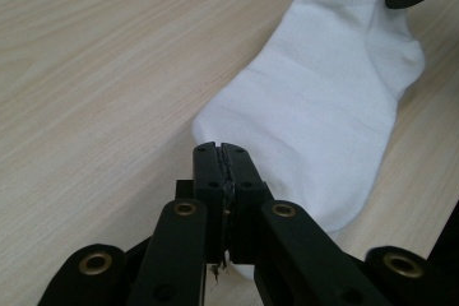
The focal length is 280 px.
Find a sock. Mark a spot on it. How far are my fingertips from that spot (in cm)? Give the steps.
Where the fingertips would meet: pixel (218, 171), depth ≈ 11.4 cm
Sock: pixel (305, 109), depth ≈ 13.2 cm
Forward = object depth - fingertip depth = 13.2 - 11.4 = 1.8 cm
Right of the fingertips ≈ 4.3 cm
Down from the fingertips ≈ -2.9 cm
Total distance = √(forward² + right² + down²) = √(1.8² + 4.3² + (-2.9)²) = 5.5 cm
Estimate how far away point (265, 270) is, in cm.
7.4
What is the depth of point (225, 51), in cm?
19.5
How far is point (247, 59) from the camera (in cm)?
19.4
